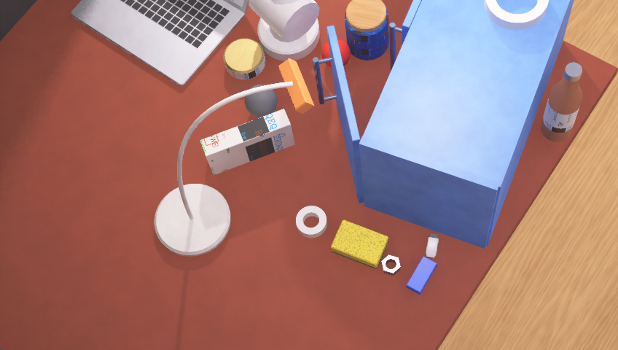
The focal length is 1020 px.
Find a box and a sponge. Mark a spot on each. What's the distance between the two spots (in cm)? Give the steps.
Box: pixel (248, 141), depth ≈ 197.3 cm
Sponge: pixel (359, 244), depth ≈ 192.9 cm
Offset in the image plane ≈ 29.0 cm
Depth offset = 197.3 - 192.9 = 4.4 cm
Distance = √(offset in the image plane² + depth offset²) = √(29.0² + 4.4²) = 29.3 cm
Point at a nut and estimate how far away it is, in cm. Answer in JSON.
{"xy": [393, 259], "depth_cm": 192.4}
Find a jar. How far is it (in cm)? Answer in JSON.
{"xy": [366, 28], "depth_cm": 201.3}
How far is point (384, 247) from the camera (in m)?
1.926
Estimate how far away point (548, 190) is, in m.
2.879
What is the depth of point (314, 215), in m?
1.984
